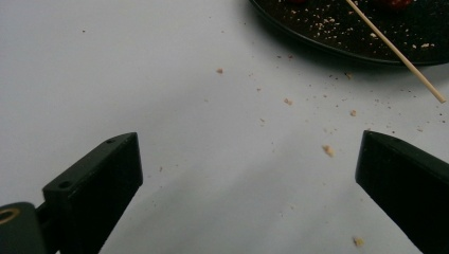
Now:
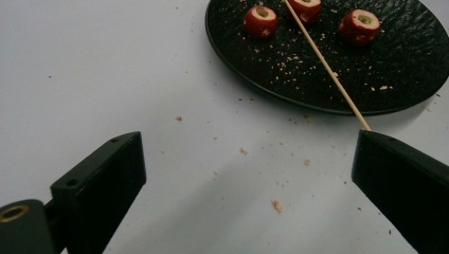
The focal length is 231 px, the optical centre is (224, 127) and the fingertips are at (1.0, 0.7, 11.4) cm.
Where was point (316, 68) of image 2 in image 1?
[353, 30]
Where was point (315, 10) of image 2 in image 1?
out of view
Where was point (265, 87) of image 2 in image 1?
[309, 37]
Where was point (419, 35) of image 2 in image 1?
out of view
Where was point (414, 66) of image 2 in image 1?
out of view
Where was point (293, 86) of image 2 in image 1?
[335, 41]
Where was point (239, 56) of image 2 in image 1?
[279, 14]
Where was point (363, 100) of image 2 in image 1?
[408, 54]
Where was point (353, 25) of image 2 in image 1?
out of view
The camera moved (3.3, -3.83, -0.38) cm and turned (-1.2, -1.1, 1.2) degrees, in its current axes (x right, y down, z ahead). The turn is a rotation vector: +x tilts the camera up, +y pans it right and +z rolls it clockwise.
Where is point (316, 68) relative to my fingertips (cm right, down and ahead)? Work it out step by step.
Match in image 1: (353, 30)
Lens distortion: small
With the camera's turn undone = (353, 30) rotated by (1.2, 1.1, -1.2) degrees = (358, 20)
Parallax in y = 20 − 68 = -48 px
Pixels from centre = 20 − 127 = -107 px
Depth = (focal length × move down − pixels from centre × move ahead) ÷ parallax = (231 × (-3.83) − (-107) × (-0.38)) ÷ (-48) = (-884.73 − 40.66) ÷ (-48) = -925.39 ÷ (-48) = 19.3 cm
Right of the camera = (x − centre x) × depth ÷ focal length = (316 − 224) × 19.3 ÷ 231 = 7.7 cm
Down from the camera = (y − centre y) × depth ÷ focal length = (68 − 127) × 19.3 ÷ 231 = -4.9 cm
Offset = (right, down, depth) − fingertips = (7.7, -4.9, 19.3) − (1.0, 0.7, 11.4) = (6.7, -5.6, 7.9) cm
Is that point where the fingertips would close? no
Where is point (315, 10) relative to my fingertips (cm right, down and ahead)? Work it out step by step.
Match in image 1: out of view, so can't triangulate
Estimated depth ≈ 20.9 cm
Right of the camera = (x − centre x) × depth ÷ focal length = (315 − 224) × 20.9 ÷ 231 = 8.2 cm
Down from the camera = (y − centre y) × depth ÷ focal length = (10 − 127) × 20.9 ÷ 231 = -10.6 cm
Offset = (right, down, depth) − fingertips = (8.2, -10.6, 20.9) − (1.0, 0.7, 11.4) = (7.2, -11.3, 9.5) cm
Is that point where the fingertips would close? no
